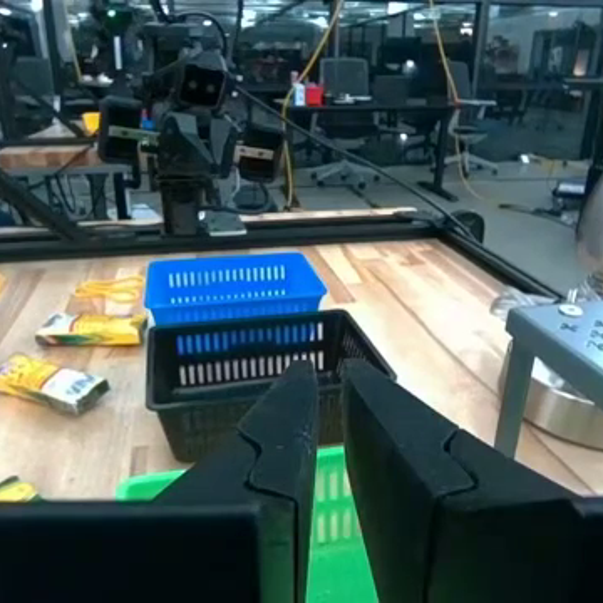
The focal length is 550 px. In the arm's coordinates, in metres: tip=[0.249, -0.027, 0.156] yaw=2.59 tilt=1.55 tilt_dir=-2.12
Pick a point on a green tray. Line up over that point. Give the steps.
Green tray: pixel (340, 572)
Spot straight below the gripper: below the picture
Error right in the picture ≈ 0.010 m
Error up in the picture ≈ 0.102 m
Picture right, in the arm's axes = (cos(yaw), sin(yaw)) = (cos(2.59), sin(2.59)) = (-0.852, 0.524)
Picture up, in the arm's axes = (-sin(yaw), cos(yaw)) = (-0.524, -0.852)
Move = error right · picture right + error up · picture up = 0.010 · (-0.852, 0.524) + 0.102 · (-0.524, -0.852) = (-0.062, -0.082) m
New position = tip + move = (0.249, -0.027) + (-0.062, -0.082) = (0.187, -0.109) m
Distance to move = √((-0.062)² + (-0.082)²) = 0.103 m
Lined up before moving (within 0.02 m)? 0.103 ≥ 0.02, so no
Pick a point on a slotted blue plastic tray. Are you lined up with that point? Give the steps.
Slotted blue plastic tray: pixel (183, 282)
Spot straight below the gripper: below the picture
Error right in the picture ≈ -0.118 m
Error up in the picture ≈ 0.413 m
Picture right, in the arm's axes = (cos(yaw), sin(yaw)) = (cos(2.59), sin(2.59)) = (-0.852, 0.524)
Picture up, in the arm's axes = (-sin(yaw), cos(yaw)) = (-0.524, -0.852)
Move = error right · picture right + error up · picture up = -0.118 · (-0.852, 0.524) + 0.413 · (-0.524, -0.852) = (-0.116, -0.414) m
New position = tip + move = (0.249, -0.027) + (-0.116, -0.414) = (0.133, -0.441) m
Distance to move = √((-0.116)² + (-0.414)²) = 0.430 m
Lined up (within 0.02 m)? 0.430 ≥ 0.02, so no
